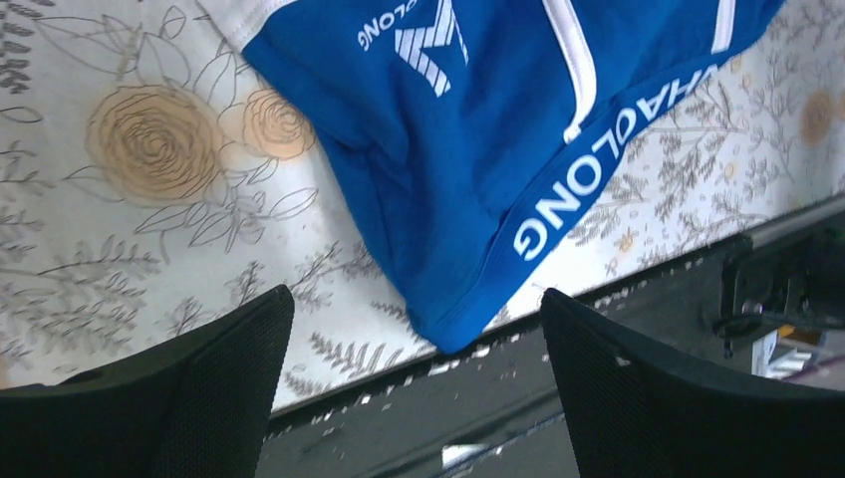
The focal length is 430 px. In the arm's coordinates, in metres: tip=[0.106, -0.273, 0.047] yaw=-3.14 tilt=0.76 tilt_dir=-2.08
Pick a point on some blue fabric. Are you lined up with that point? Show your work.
Blue fabric: pixel (449, 154)
Going straight down, the gripper lands at: (399, 282)
Offset right in the image ≈ 0.023 m
Offset up in the image ≈ 0.048 m
Image right, in the arm's axes = (cos(yaw), sin(yaw)) = (cos(-3.14), sin(-3.14)) = (-1.000, -0.002)
Image up, in the arm's axes = (-sin(yaw), cos(yaw)) = (0.002, -1.000)
Move = offset right · image right + offset up · image up = 0.023 · (-1.000, -0.002) + 0.048 · (0.002, -1.000) = (-0.023, -0.048) m
Goal = tip + move = (0.106, -0.273) + (-0.023, -0.048) = (0.083, -0.321) m
Length of the move = √((-0.023)² + (-0.048)²) = 0.053 m
Lined up (within 0.02 m)? 0.053 ≥ 0.02, so no
